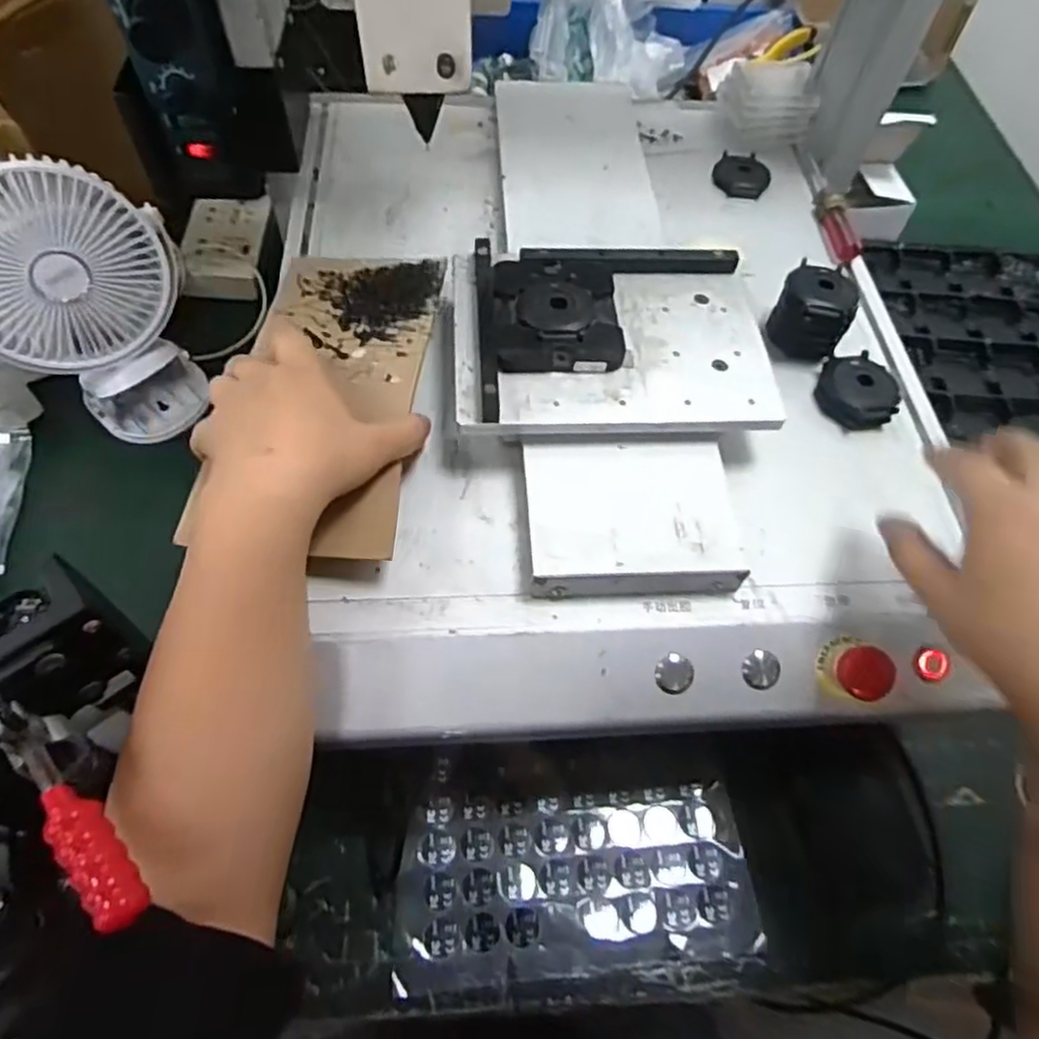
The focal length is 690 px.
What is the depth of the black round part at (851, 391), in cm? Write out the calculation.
Edges: (813, 391), (900, 391)
Actual span: about 5.9 cm
Apparent span = 900 - 813 = 87 px
Depth = focal length * actual span / apparent span = 690 * 5.9 / 87 = 46.8 cm
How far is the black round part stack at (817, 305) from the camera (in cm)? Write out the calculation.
Edges: (839, 268), (796, 361)
Actual span: about 7.3 cm
Apparent span = sqrt((839 - 796)^2 + (361 - 268)^2) = 102 px
Depth = focal length * actual span / apparent span = 690 * 7.3 / 102 = 49.4 cm
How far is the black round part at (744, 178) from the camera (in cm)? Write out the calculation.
Edges: (711, 175), (771, 175)
Actual span: about 5.2 cm
Apparent span = 771 - 711 = 60 px
Depth = focal length * actual span / apparent span = 690 * 5.2 / 60 = 59.8 cm
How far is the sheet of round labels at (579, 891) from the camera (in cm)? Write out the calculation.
Edges: (395, 896), (757, 900)
Actual span: about 23.9 cm
Apparent span = sqrt((757 - 395)^2 + (900 - 896)^2) = 362 px
Depth = focal length * actual span / apparent span = 690 * 23.9 / 362 = 45.6 cm
